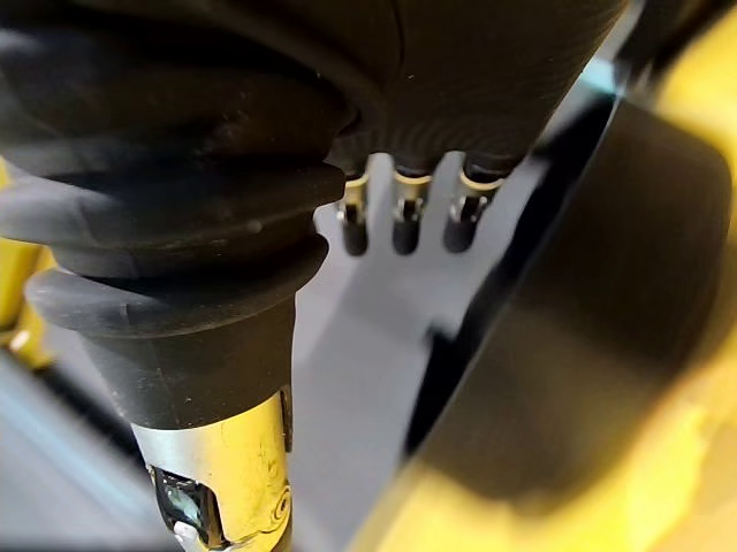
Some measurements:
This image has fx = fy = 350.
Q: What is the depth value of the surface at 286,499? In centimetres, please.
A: 9.0 cm, roughly.
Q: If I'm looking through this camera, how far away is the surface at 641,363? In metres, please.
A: Roughly 0.135 m from the viewpoint.
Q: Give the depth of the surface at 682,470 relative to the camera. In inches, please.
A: It's about 4.8 in away.
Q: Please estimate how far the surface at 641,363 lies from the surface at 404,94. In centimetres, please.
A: Estimated: 13.8 cm.
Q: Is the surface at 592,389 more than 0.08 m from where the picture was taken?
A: yep
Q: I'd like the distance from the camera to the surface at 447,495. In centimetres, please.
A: Depth: 15.3 cm.
